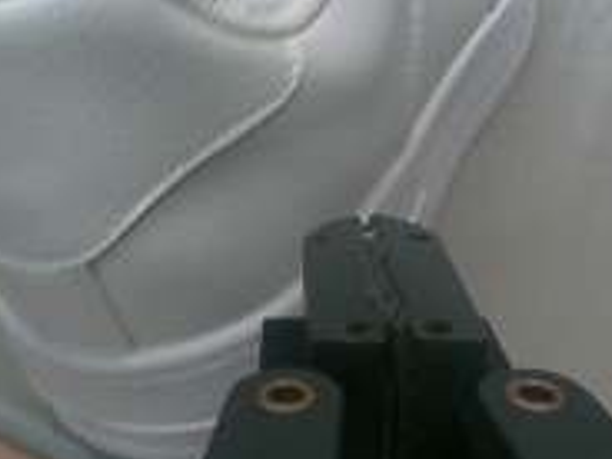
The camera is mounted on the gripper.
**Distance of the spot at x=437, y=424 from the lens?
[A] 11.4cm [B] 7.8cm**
B

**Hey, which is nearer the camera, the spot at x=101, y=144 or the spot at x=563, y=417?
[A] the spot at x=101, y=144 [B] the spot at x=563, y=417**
B

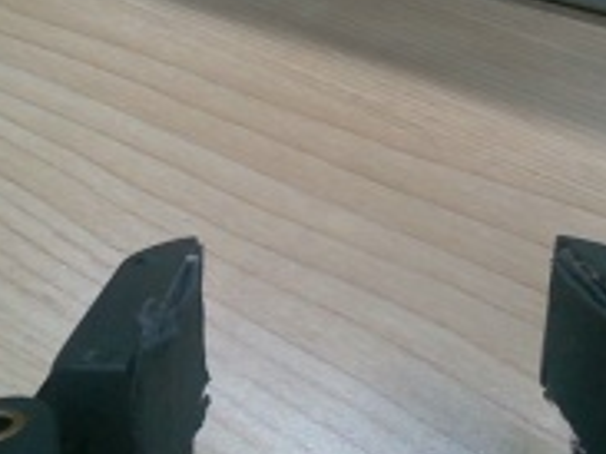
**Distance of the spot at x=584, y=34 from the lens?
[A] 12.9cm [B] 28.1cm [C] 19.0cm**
C

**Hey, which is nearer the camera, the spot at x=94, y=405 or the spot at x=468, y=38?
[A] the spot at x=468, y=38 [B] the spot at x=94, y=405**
B

